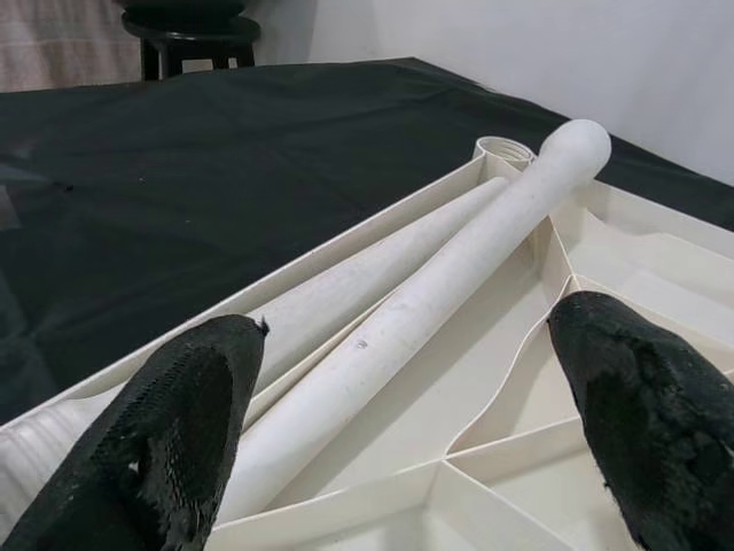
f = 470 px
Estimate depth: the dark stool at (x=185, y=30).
0.882m
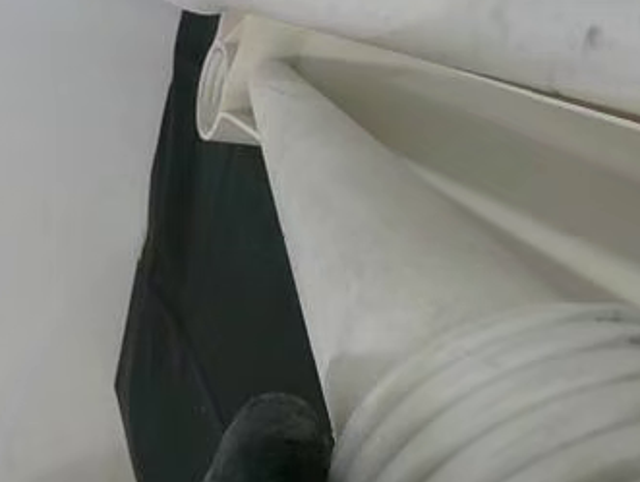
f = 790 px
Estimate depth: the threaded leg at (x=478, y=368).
0.071m
